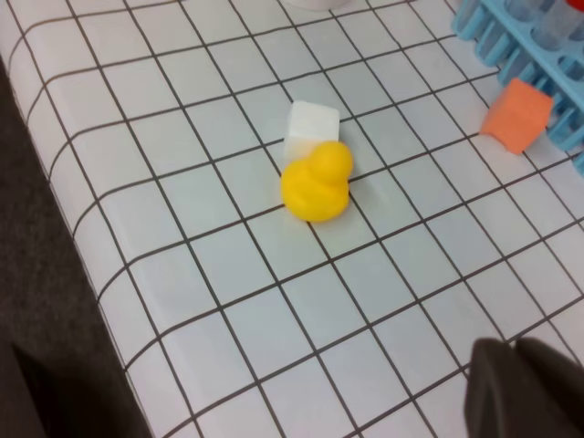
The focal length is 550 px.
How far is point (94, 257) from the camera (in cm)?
33.3
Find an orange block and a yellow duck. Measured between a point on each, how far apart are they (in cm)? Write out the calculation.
Orange block: at (516, 120), depth ≈ 41.8 cm
Yellow duck: at (315, 180), depth ≈ 34.6 cm
Gap in the image plane ≈ 16.2 cm
Depth gap = 41.8 - 34.6 = 7.2 cm
Straight-line distance = sqrt(gap in the image plane^2 + depth gap^2) = sqrt(16.2^2 + 7.2^2) = 17.7 cm
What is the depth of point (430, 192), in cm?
39.5
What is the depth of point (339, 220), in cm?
36.5
